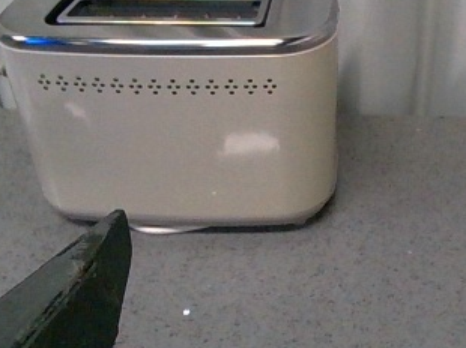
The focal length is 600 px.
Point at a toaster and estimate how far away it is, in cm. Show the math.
Pixel: (175, 86)
Edges: (15, 98), (335, 98)
Span in the image = 335 - 15 = 320 px
Actual span ≈ 23.6 cm
Distance = focal length * actual span / span in the image = 600 * 23.6 / 320 = 44.2 cm
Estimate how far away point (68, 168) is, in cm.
46.3
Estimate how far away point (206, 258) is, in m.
0.472
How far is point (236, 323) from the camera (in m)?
0.419
